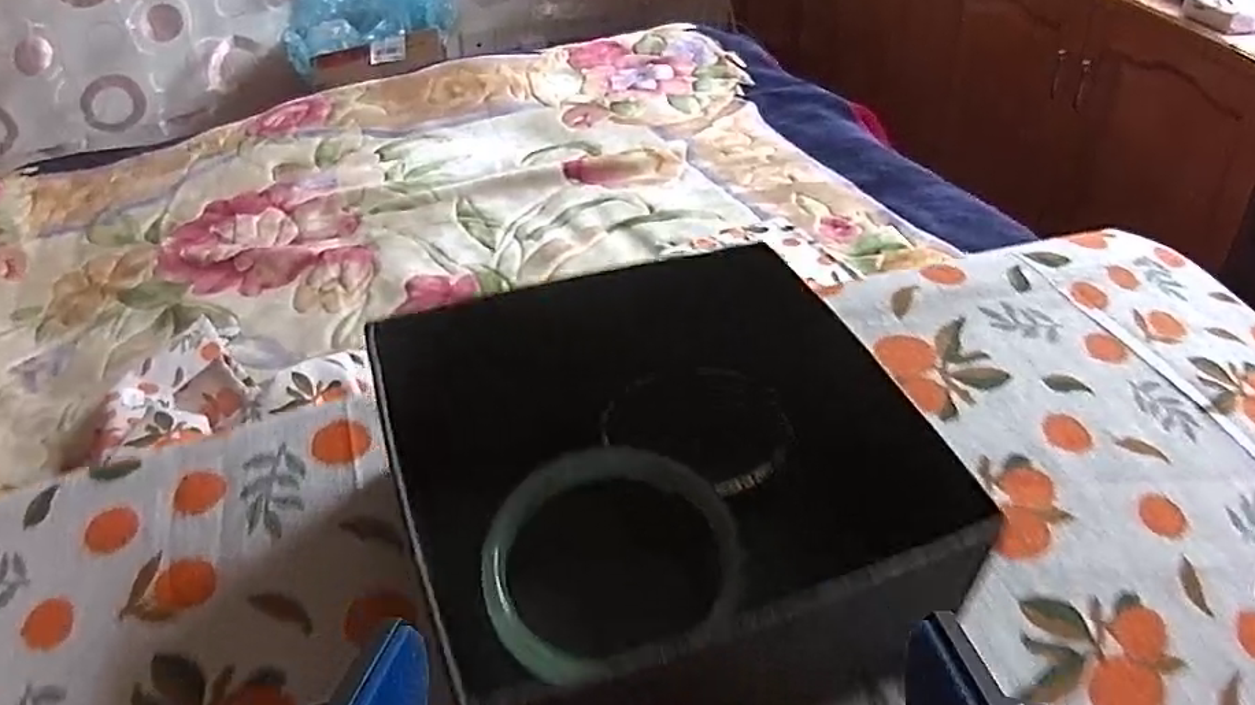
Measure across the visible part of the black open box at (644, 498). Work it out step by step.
Actual size ≈ 14.3 cm
Edge pixels: (419, 580), (911, 402)
Size in the image = √((911 - 419)² + (580 - 402)²) = 523 px
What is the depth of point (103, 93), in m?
1.501
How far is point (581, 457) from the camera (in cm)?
24.4
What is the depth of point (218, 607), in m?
0.219
